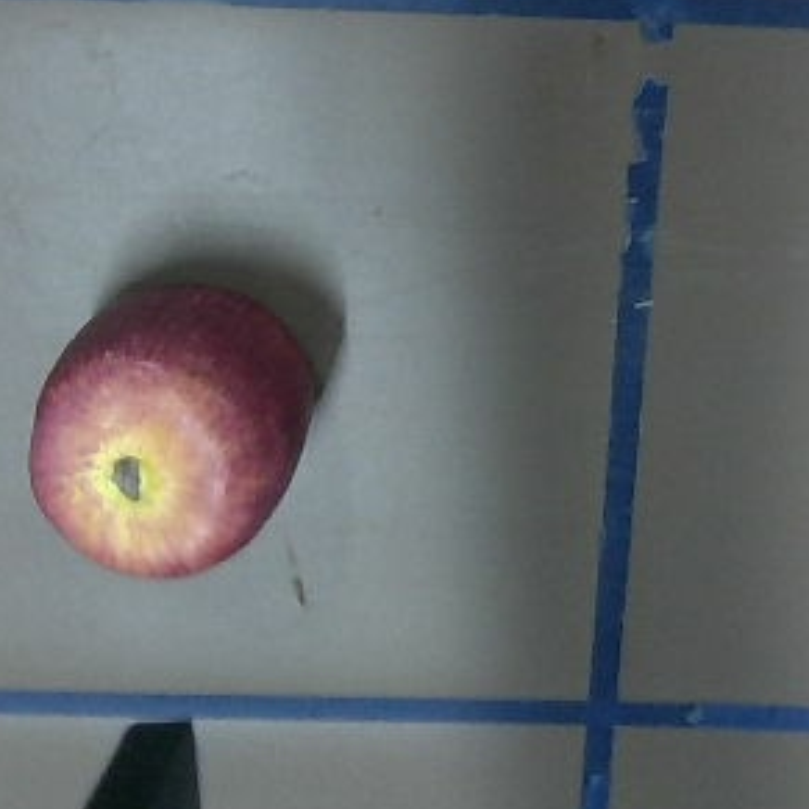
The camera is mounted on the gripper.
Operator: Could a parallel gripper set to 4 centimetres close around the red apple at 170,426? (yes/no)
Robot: No.
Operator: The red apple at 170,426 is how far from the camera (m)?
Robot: 0.335 metres.
